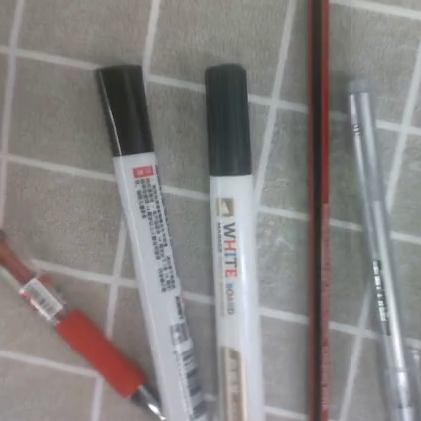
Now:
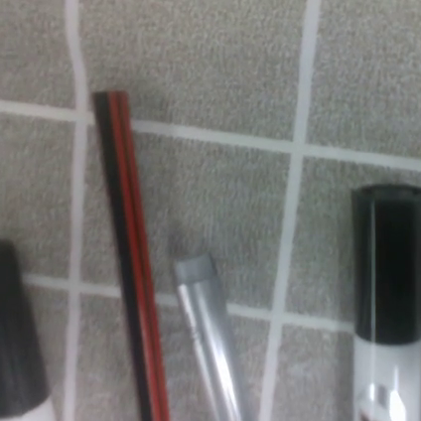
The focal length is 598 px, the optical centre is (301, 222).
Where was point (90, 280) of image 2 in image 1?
[285, 99]
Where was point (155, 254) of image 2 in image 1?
[330, 84]
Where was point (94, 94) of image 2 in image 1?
out of view
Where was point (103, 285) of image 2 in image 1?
[293, 103]
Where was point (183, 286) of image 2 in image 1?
[353, 97]
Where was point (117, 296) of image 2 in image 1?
[302, 111]
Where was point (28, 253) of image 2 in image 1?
[247, 80]
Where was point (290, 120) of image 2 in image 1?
out of view
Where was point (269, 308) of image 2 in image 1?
[400, 123]
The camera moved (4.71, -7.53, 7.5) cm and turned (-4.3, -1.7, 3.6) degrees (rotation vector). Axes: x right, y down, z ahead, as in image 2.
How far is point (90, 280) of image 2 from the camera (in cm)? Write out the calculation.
Match in image 1: (285, 99)
Lens distortion: small
Without the rotation = (285, 99) rotated by (4.3, 1.7, -3.6) degrees = (293, 52)
Disparity in y = 52 - 280 = -228 px
Pixels from centre = 52 - 222 = -170 px
Depth = (focal length × move down - pixels from centre × move ahead) / disparity = (598 × (-7.53) - (-170) × 7.5) / (-228) = (-4502.94 - (-1275)) / (-228) = -3227.94 / (-228) = 14.2 cm
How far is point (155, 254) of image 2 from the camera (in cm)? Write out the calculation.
Match in image 1: (330, 84)
Lens distortion: small
Without the rotation = (330, 84) rotated by (4.3, 1.7, -3.6) degrees = (338, 33)
Disparity in y = 33 - 254 = -221 px
Pixels from centre = 33 - 222 = -189 px
Depth = (focal length × move down - pixels from centre × move ahead) / disparity = (598 × (-7.53) - (-189) × 7.5) / (-221) = (-4502.94 - (-1417.5)) / (-221) = -3085.44 / (-221) = 14.0 cm
